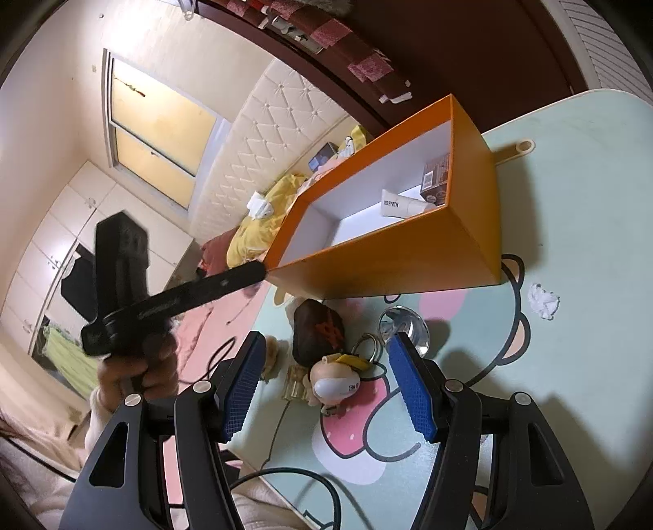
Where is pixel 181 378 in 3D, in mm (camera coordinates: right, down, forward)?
(-834, 619, 1212)

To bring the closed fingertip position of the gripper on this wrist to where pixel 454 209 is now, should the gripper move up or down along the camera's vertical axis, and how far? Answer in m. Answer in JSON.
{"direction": "up", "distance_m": 0.064}

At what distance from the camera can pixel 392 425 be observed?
0.127 metres

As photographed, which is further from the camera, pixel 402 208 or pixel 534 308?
pixel 402 208

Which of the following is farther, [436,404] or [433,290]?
[433,290]

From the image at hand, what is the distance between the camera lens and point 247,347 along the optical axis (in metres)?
0.101

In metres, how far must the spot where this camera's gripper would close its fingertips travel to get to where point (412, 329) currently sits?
0.055

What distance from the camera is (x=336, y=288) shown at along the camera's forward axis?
226 millimetres

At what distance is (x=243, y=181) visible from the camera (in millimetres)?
1229

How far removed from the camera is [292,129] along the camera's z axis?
0.869m

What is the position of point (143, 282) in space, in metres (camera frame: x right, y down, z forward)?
(-0.179, 0.009, 0.203)

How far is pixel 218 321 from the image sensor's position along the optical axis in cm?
109.5

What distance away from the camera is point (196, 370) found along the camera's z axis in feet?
3.252

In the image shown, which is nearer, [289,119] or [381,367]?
[381,367]

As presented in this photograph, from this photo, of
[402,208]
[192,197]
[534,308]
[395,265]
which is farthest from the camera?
[192,197]

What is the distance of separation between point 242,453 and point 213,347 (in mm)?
807

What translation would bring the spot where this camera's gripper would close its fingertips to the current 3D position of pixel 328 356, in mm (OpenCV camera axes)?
(2, 21, 38)

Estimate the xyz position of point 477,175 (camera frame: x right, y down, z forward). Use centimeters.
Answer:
(9.2, -5.8, 12.1)

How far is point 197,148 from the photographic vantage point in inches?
44.80

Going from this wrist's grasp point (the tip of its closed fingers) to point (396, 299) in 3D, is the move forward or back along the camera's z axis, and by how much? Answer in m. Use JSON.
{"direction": "forward", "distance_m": 0.058}

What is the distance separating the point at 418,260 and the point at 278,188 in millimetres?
995

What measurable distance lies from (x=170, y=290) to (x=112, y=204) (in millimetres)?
2169

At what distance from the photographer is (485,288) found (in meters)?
0.128

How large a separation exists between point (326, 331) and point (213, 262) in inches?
56.72

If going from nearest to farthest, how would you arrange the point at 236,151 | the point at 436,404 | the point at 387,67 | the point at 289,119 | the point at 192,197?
the point at 436,404, the point at 387,67, the point at 289,119, the point at 236,151, the point at 192,197

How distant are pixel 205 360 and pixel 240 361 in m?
1.019

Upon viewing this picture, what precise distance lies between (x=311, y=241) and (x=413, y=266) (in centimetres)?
20.7
